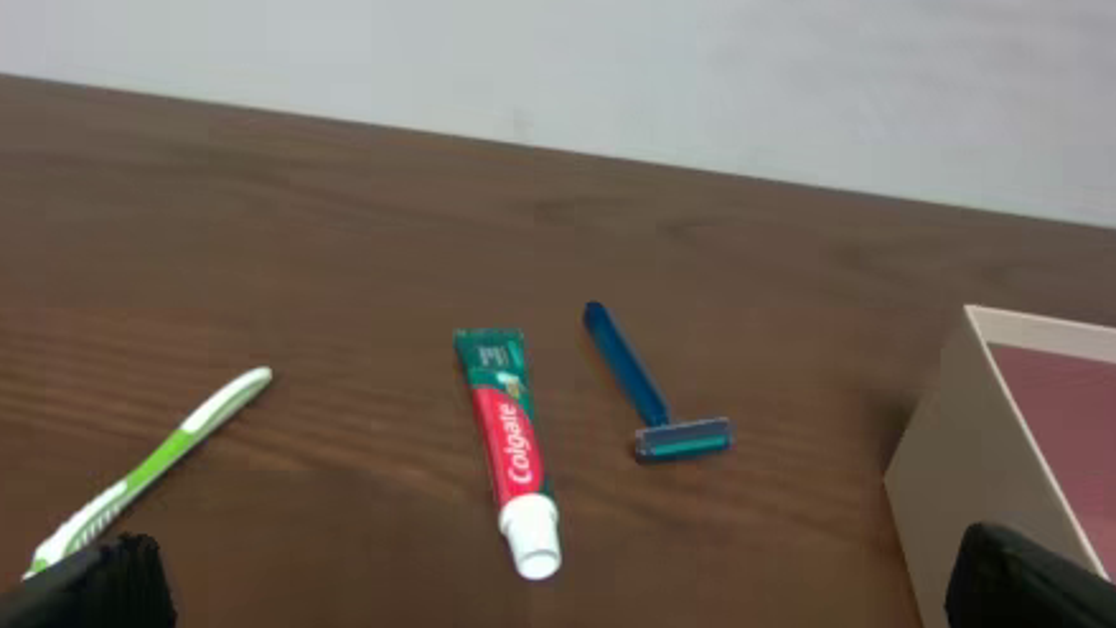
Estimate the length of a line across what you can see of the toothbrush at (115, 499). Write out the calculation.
True size: about 11.8 cm
Endpoints: (24, 578), (266, 369)
Size in pixels = sqrt((266 - 24)^2 + (578 - 369)^2) = 320 px
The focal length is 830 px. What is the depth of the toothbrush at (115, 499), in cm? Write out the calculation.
Depth = focal length * true size / size in pixels = 830 * 11.8 / 320 = 30.6 cm
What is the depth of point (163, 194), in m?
0.507
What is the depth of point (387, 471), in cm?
33.3
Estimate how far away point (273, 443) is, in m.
0.339
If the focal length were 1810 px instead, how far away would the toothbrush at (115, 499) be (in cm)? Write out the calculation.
Depth = focal length * true size / size in pixels = 1810 * 11.8 / 320 = 66.7 cm
